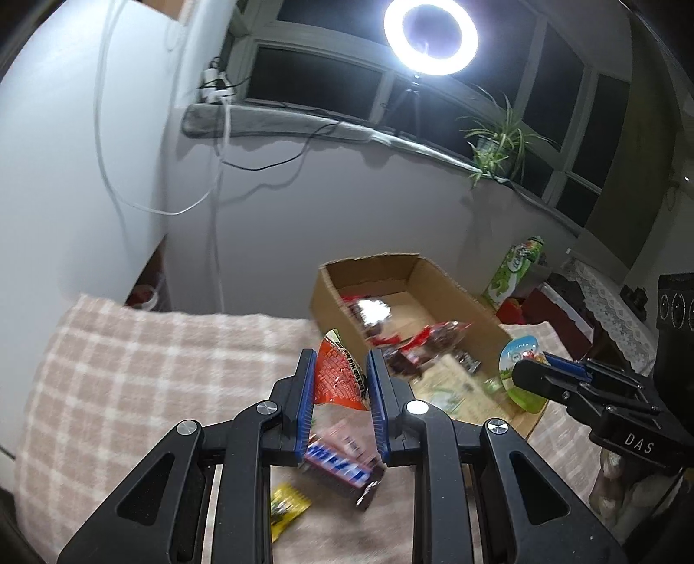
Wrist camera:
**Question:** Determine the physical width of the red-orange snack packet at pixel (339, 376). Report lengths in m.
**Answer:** 0.019m

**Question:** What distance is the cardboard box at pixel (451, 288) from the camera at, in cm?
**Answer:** 33.4cm

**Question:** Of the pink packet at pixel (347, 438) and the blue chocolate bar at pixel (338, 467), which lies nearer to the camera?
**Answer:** the blue chocolate bar

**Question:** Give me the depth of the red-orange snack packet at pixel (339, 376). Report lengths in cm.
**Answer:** 10.6cm

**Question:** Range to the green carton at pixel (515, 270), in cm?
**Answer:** 83.4cm

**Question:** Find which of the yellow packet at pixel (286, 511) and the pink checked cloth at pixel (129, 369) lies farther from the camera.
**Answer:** the pink checked cloth

